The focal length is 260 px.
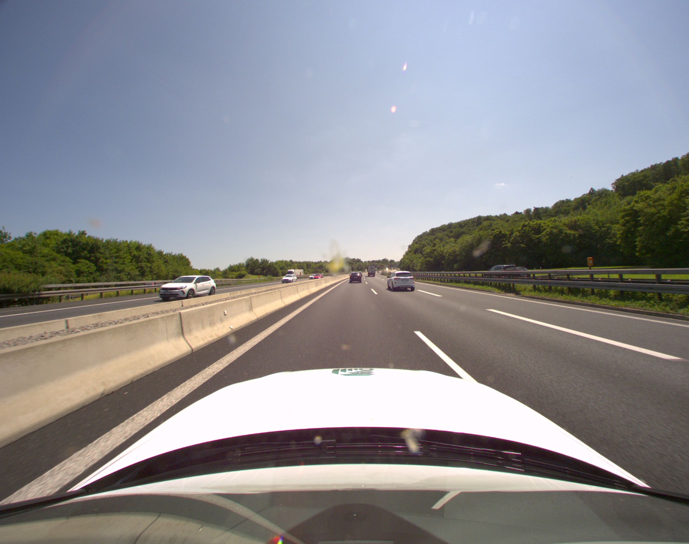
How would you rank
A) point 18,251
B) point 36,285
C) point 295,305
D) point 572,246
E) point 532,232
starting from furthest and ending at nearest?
1. point 532,232
2. point 572,246
3. point 18,251
4. point 36,285
5. point 295,305

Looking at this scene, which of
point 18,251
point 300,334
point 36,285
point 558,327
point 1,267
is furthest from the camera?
point 18,251

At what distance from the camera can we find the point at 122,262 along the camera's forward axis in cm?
5700

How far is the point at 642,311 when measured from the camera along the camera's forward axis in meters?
9.37

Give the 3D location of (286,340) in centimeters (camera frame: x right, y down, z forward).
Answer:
(-144, 156, 586)

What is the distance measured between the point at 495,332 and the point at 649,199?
50744mm

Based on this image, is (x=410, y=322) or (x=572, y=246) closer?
(x=410, y=322)

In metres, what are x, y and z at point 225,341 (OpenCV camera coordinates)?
(-2.88, 1.62, 5.96)

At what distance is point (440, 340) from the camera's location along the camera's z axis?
5654 mm

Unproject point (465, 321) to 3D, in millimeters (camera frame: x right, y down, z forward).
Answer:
(3524, 1533, 7810)

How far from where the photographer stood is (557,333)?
20.6ft

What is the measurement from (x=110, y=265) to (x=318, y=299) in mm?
63902

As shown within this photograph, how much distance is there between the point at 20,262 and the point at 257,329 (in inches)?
2143

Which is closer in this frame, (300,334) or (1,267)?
(300,334)

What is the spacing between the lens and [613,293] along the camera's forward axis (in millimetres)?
11758

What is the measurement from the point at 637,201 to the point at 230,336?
199 ft

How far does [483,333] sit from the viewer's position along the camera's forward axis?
253 inches

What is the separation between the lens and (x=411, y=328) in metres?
6.83

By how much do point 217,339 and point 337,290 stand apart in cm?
1606

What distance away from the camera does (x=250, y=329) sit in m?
7.12

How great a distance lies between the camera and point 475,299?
14.3 meters

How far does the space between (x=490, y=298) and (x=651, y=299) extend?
6.04m
